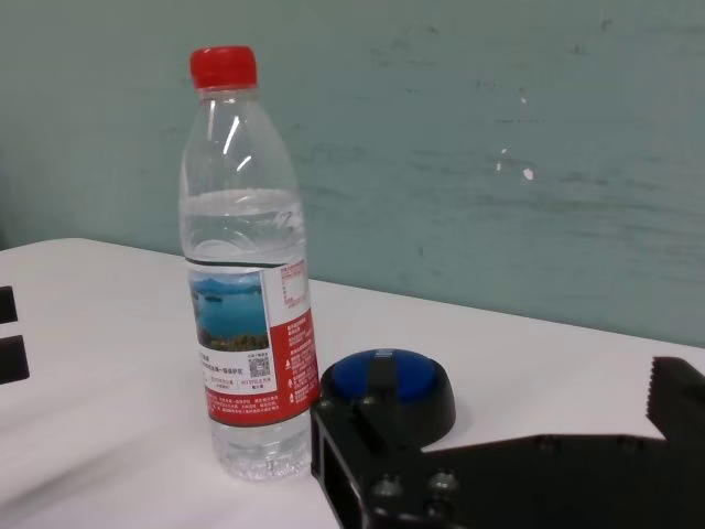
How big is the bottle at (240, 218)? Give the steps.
Physical size: about 22.0 cm
Endpoints: (220, 47), (271, 478)
Size in pixels = sqrt((271 - 220)^2 + (478 - 47)^2) = 434 px
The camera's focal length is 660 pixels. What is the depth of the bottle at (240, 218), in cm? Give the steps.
Depth = focal length * physical size / size in pixels = 660 * 22.0 / 434 = 33.5 cm
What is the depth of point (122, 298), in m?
0.692
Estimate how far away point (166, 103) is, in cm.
79.2
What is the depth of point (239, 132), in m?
0.325
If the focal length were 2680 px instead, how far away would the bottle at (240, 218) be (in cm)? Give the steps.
Depth = focal length * physical size / size in pixels = 2680 * 22.0 / 434 = 135.9 cm
